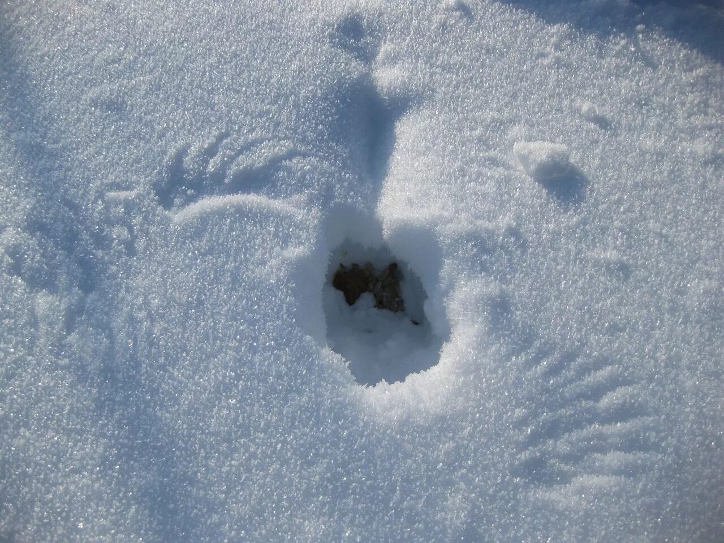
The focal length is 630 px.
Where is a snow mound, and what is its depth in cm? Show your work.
Position in the image: (543, 159)
Edge pixels: (512, 150), (571, 167)
Apparent size = √((571 − 512)² + (167 − 150)²) = 61 px
Actual size ≈ 5.2 cm
Distance = focal length × actual size / apparent size = 630 × 5.2 / 61 = 53.7 cm
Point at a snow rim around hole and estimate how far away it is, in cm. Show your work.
Position in the image: (370, 324)
Edge pixels: (343, 212), (402, 382)
Apparent size = √((402 − 343)² + (382 − 212)²) = 180 px
Actual size ≈ 15.4 cm
Distance = focal length × actual size / apparent size = 630 × 15.4 / 180 = 53.9 cm
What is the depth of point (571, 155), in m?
0.544
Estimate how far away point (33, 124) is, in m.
0.546
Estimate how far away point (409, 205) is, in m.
0.531
